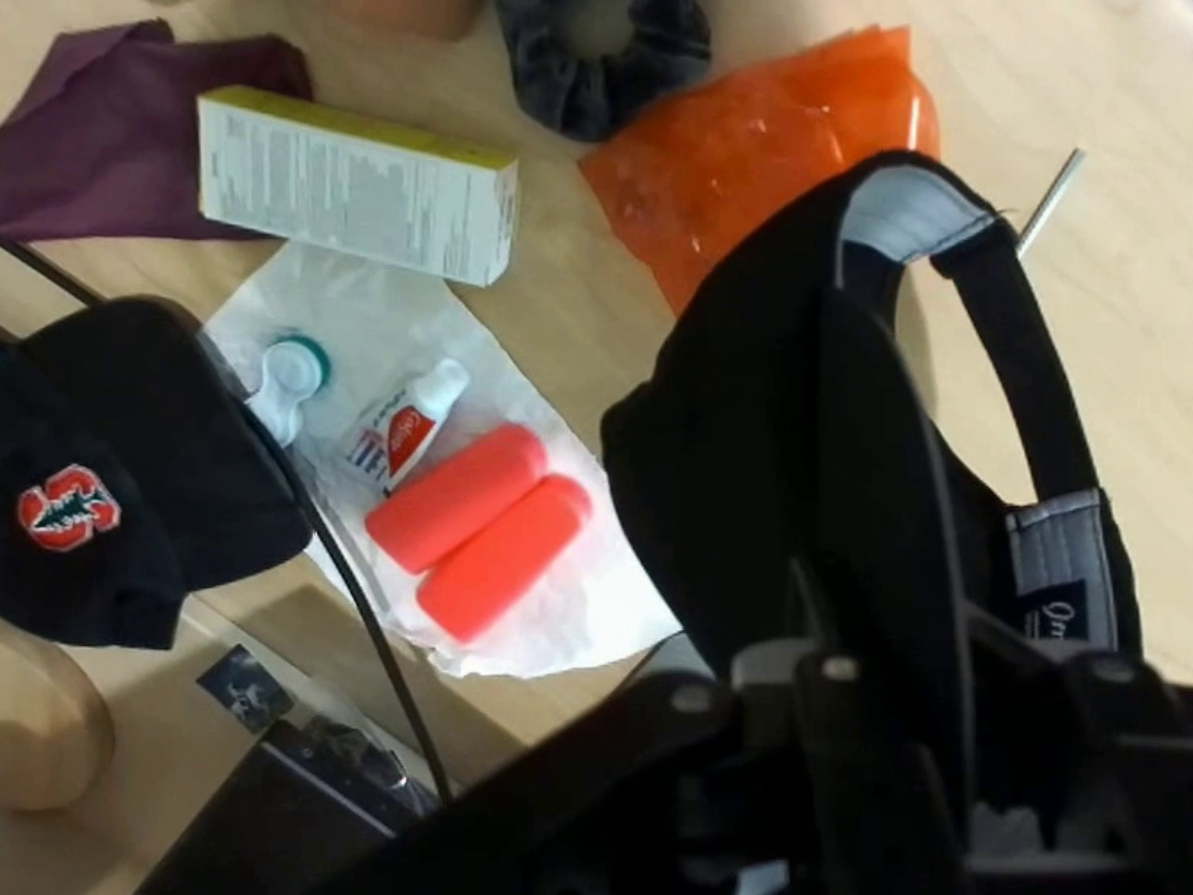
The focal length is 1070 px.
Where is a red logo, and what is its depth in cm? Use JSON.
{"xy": [69, 507], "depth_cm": 53.3}
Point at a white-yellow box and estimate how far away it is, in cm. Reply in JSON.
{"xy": [341, 179], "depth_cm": 45.2}
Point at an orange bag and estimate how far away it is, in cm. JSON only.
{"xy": [735, 143], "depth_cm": 41.9}
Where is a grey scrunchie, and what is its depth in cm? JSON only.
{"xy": [587, 96], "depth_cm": 43.0}
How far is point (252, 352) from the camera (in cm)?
54.0
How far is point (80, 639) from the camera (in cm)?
57.1
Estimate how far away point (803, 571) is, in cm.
15.7
